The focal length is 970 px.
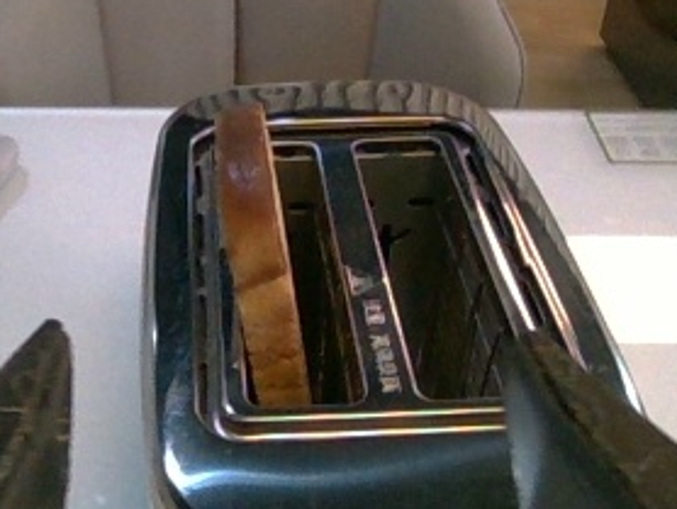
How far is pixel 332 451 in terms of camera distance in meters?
0.293

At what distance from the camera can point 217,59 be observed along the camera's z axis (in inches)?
36.75

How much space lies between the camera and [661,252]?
2.274 feet

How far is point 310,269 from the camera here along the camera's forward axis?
0.442 meters

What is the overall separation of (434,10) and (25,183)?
0.411 metres

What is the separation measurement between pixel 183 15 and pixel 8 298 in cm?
40.5

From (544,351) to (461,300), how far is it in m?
0.308

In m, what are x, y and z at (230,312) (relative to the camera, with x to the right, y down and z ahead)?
(-0.037, 0.019, 0.332)

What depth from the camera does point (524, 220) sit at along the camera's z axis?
0.391 metres

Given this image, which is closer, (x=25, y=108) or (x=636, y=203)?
(x=636, y=203)

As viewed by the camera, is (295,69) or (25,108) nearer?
(25,108)

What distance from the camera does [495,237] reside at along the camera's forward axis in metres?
0.384

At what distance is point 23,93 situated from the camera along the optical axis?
2.731 ft

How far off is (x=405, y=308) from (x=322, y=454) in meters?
0.180

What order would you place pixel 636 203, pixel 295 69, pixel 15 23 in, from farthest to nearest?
pixel 295 69, pixel 15 23, pixel 636 203

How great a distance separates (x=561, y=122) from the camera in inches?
31.93

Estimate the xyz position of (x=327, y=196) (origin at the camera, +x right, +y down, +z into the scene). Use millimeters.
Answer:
(-5, -24, 393)

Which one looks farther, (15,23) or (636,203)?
(15,23)

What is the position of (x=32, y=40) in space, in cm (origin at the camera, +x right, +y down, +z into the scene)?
(-27.4, -19.2, 83.2)

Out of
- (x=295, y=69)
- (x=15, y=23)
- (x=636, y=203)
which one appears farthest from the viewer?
(x=295, y=69)

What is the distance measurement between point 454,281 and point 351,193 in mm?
61

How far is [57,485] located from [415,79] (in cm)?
85.1

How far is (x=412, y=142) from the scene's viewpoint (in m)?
0.426
